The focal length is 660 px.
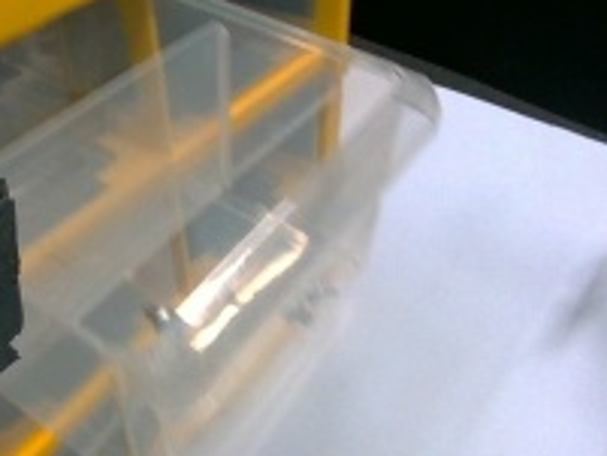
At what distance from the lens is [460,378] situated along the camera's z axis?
17.95 inches

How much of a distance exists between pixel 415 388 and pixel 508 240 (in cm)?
17.0

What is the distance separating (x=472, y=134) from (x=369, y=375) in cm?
30.3

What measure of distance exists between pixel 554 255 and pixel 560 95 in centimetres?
112.3

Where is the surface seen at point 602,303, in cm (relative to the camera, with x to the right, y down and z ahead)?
(22.5, 5.6, 50.7)

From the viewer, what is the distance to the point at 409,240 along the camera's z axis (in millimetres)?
547

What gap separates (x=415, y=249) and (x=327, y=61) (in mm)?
355

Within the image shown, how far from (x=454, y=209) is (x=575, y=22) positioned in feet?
3.388

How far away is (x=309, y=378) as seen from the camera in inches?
17.68

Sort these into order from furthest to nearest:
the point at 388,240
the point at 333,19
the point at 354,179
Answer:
the point at 388,240 > the point at 333,19 > the point at 354,179

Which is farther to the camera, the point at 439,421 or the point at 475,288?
the point at 475,288

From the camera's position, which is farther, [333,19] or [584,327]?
[584,327]

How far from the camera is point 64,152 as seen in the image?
17.6 centimetres

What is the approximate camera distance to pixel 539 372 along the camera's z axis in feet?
1.514

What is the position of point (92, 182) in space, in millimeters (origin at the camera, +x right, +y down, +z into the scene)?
(-63, -14, 192)

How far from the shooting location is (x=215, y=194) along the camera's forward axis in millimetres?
253

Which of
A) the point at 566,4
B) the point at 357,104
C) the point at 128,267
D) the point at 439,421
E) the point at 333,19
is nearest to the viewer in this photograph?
the point at 357,104

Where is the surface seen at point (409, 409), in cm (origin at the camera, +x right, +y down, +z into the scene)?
(6.8, 11.7, 43.8)

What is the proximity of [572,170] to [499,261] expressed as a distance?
148 mm

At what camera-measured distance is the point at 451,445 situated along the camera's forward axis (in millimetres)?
422

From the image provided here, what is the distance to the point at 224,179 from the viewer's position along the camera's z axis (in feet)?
0.826

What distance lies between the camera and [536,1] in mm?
1421

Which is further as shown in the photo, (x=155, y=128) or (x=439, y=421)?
(x=439, y=421)
